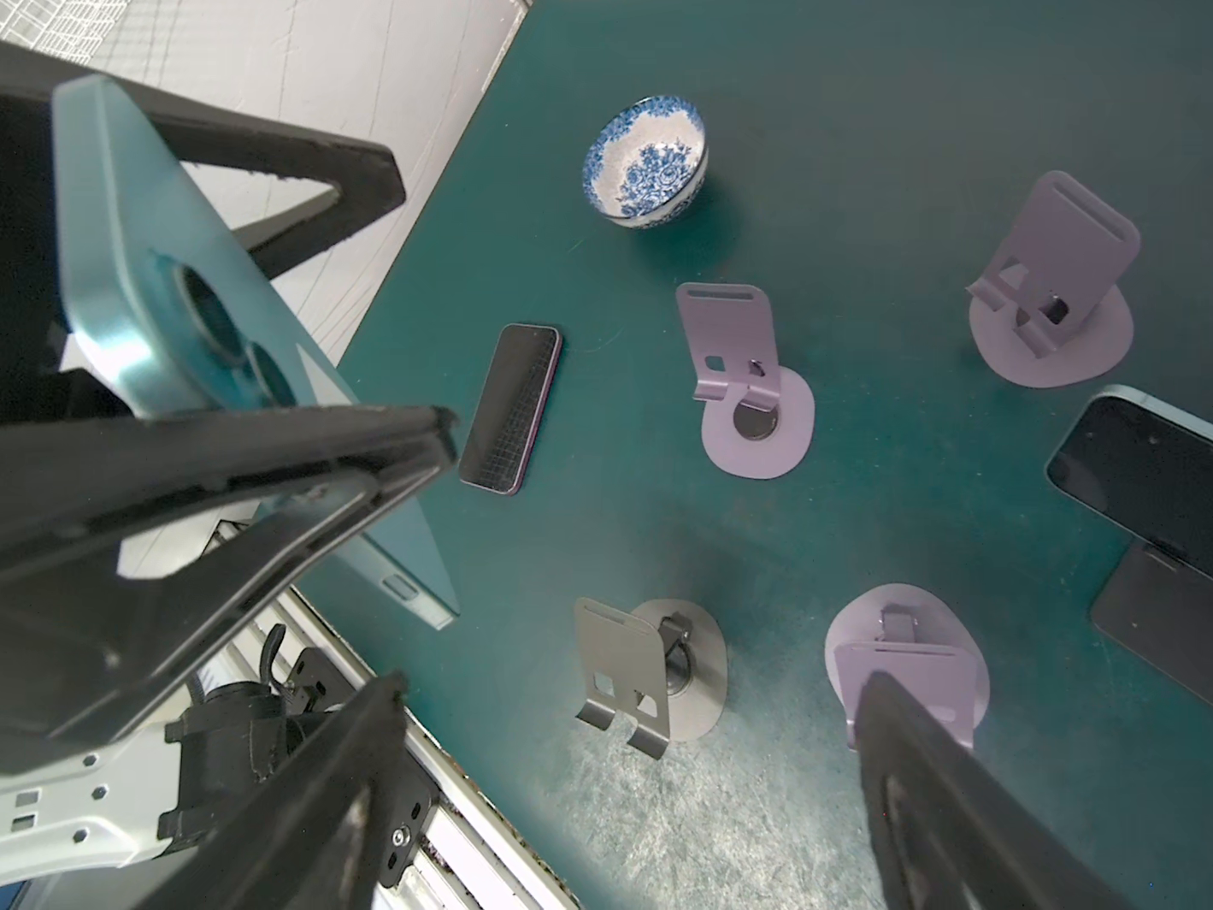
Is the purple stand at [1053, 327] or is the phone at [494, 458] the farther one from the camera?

The phone.

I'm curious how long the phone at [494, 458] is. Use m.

~0.148 m.

